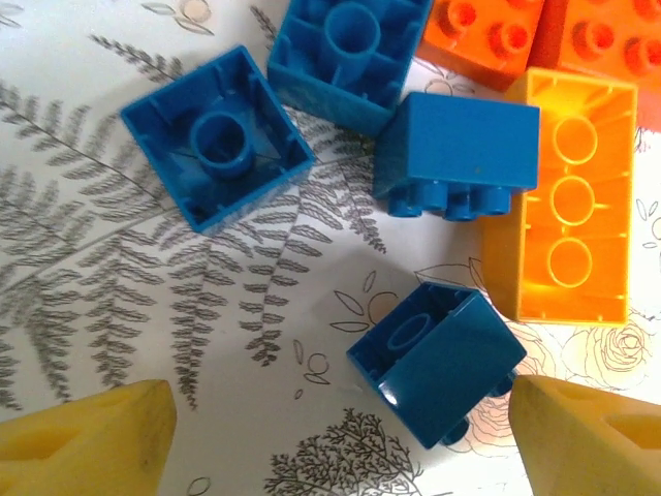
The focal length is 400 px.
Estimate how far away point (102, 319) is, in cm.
10.5
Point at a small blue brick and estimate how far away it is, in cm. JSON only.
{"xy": [452, 155], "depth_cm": 8.8}
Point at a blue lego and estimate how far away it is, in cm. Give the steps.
Position in the image: (444, 351)
Edge pixels: (389, 407), (496, 314)
Size in pixels = √((496 − 389)² + (407 − 314)²) = 142 px
True size ≈ 3.1 cm
Distance from the camera = focal length × true size ÷ size in pixels = 400 × 3.1 ÷ 142 = 8.7 cm
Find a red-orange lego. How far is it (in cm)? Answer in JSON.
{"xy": [480, 38], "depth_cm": 11.3}
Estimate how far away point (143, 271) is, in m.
0.107
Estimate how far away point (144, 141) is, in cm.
8.6
